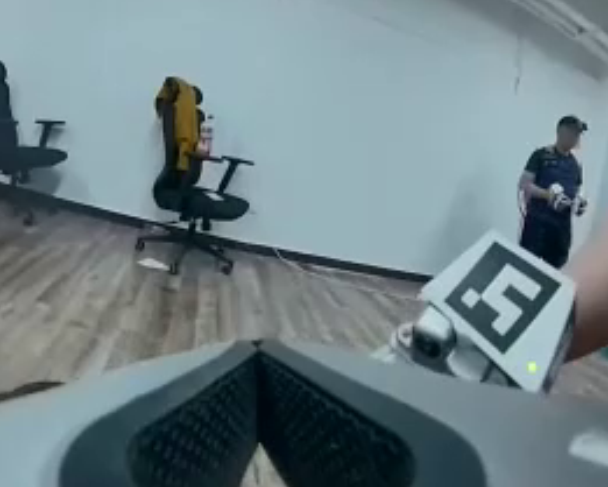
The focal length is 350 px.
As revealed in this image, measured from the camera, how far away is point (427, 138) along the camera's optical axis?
2.972 metres

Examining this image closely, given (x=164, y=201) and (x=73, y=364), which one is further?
(x=164, y=201)

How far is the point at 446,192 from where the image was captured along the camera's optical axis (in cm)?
317.2

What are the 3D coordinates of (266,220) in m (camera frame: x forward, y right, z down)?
(2.841, -0.299, -0.185)

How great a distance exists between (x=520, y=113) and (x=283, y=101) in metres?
2.436

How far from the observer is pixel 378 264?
3.224 metres

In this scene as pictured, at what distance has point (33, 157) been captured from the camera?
1912mm

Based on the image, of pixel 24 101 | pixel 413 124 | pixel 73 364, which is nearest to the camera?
pixel 73 364

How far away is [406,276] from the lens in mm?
3318

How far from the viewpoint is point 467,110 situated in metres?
2.996

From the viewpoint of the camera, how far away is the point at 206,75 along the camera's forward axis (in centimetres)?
236.8

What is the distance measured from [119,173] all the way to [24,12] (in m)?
1.575

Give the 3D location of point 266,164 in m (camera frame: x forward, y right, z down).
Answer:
(2.695, -0.286, -0.619)

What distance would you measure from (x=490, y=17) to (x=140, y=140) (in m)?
3.412

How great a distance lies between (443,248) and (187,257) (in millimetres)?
2350

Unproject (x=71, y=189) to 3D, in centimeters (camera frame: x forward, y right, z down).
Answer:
(238.2, -183.2, -36.7)

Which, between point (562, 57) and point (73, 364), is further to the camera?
point (562, 57)

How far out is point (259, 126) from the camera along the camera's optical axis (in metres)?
2.591

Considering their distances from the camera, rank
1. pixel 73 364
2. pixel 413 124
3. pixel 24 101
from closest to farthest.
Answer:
pixel 73 364
pixel 24 101
pixel 413 124

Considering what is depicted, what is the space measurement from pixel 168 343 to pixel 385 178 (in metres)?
2.257

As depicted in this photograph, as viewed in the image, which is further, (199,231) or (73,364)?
(199,231)

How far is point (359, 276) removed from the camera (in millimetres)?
3075

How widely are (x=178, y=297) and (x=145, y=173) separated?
1231 mm
